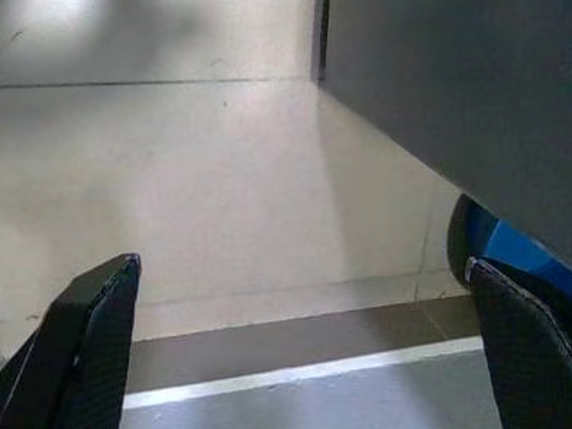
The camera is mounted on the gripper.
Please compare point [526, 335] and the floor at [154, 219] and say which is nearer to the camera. point [526, 335]
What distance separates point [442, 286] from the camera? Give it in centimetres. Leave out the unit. 88.3
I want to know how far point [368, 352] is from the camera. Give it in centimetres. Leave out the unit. 76.6
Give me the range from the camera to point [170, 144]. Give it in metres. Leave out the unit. 0.666
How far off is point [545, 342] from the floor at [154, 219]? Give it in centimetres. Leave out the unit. 64.4
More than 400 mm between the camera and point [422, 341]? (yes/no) yes
